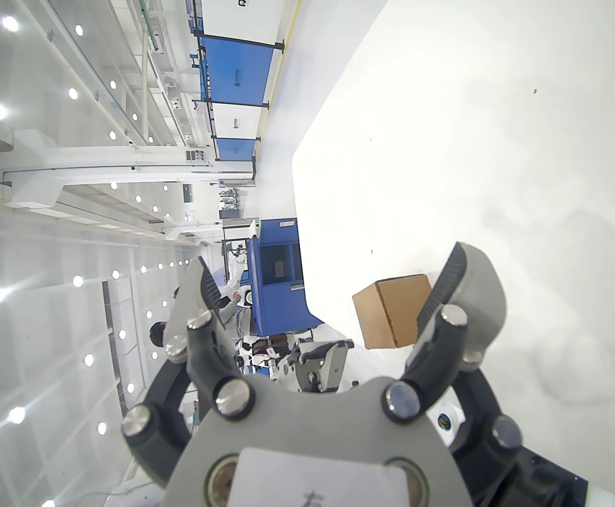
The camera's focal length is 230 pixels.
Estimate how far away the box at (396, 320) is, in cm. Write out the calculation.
Actual size ≈ 8.5 cm
Edge pixels: (388, 278), (401, 347)
Size in pixels = √((401 − 388)² + (347 − 278)²) = 70 px
Distance = focal length × actual size ÷ size in pixels = 230 × 8.5 ÷ 70 = 27.9 cm
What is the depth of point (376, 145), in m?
0.411
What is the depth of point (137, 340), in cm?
467.4
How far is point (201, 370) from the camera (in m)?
0.066
